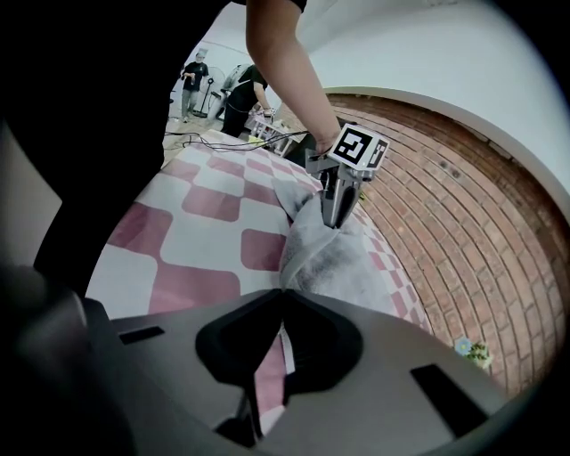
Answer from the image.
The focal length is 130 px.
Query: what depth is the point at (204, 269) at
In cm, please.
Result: I'd say 12.1 cm.
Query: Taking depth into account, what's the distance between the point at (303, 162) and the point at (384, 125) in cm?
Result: Looks like 62.6 cm.
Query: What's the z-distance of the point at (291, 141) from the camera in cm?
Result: That's 148.8 cm.
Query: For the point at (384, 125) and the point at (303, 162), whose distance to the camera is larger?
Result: the point at (303, 162)
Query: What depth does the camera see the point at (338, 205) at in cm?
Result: It's 25.0 cm away.
